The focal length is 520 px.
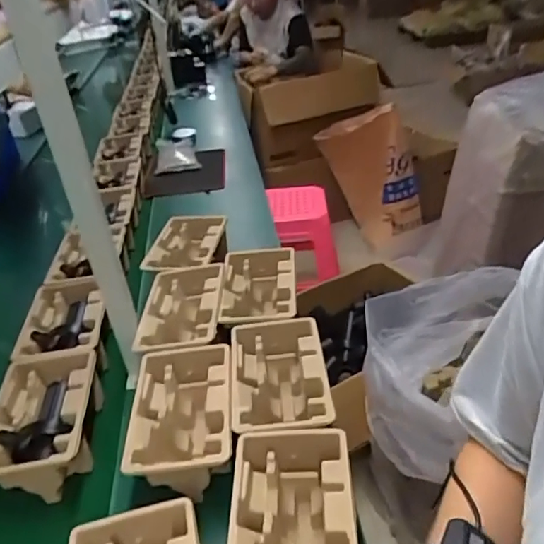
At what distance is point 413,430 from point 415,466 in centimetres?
9.1

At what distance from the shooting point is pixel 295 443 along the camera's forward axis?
0.700m

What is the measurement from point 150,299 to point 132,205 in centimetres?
39.5

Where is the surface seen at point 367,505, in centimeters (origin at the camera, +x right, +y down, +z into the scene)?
(25.9, 63.1, 139.6)

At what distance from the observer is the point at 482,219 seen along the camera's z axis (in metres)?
1.267

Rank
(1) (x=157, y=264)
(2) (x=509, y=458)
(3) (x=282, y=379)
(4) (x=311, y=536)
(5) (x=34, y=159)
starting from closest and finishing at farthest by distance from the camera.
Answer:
(2) (x=509, y=458), (4) (x=311, y=536), (3) (x=282, y=379), (1) (x=157, y=264), (5) (x=34, y=159)

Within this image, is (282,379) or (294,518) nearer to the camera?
(294,518)

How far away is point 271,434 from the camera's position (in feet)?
2.285

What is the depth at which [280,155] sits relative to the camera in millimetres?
2449

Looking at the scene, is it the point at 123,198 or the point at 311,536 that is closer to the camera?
the point at 311,536

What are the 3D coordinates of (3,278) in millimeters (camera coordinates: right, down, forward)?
(-738, 17, 1423)

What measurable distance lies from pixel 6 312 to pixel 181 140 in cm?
80.1

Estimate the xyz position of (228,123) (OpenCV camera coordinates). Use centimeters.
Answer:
(-16.9, -57.6, 201.1)

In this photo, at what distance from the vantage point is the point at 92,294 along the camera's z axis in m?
0.989

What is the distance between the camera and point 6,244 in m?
1.463

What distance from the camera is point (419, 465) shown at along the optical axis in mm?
1072

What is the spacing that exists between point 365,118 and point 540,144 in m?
1.057

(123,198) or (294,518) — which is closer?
(294,518)

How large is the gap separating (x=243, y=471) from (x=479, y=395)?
0.357 m

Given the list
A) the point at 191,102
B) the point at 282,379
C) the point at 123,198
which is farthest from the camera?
the point at 191,102

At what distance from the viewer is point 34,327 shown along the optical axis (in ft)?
3.087

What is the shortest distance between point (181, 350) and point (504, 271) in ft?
2.696

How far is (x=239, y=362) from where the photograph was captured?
821mm
